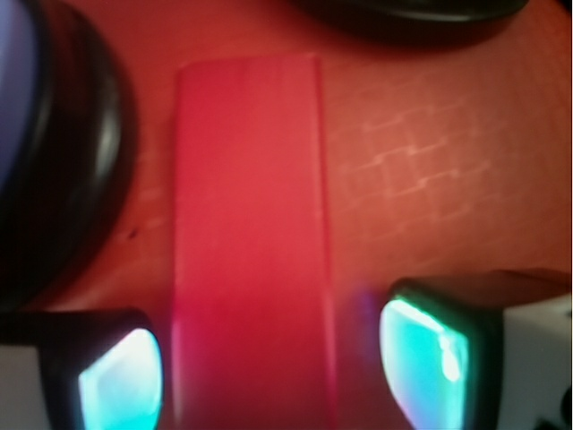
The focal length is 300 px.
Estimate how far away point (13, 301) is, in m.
0.060
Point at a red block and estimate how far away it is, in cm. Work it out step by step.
Pixel: (252, 241)
Edges: (175, 245), (325, 240)
Size in pixels = √((325 − 175)² + (245 − 240)²) = 150 px
Real size ≈ 2.7 cm
Distance from the camera = focal length × real size / size in pixels = 300 × 2.7 / 150 = 5.4 cm
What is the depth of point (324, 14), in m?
0.070
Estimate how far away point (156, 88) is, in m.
0.069
